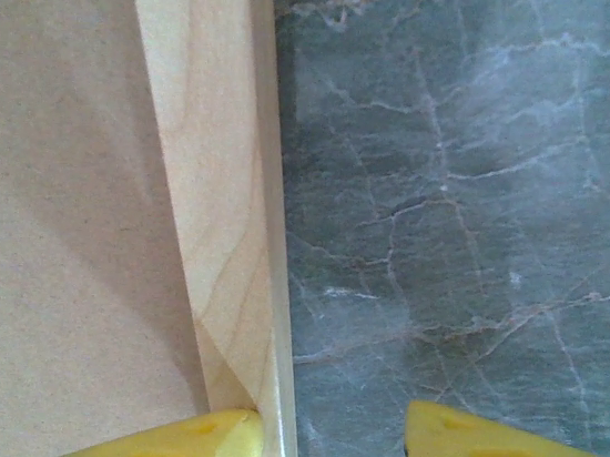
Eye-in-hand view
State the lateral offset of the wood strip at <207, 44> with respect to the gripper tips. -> 1.6 cm to the left
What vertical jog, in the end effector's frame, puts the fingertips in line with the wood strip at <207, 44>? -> 7.3 cm up
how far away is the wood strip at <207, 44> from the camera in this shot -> approx. 5.7 cm
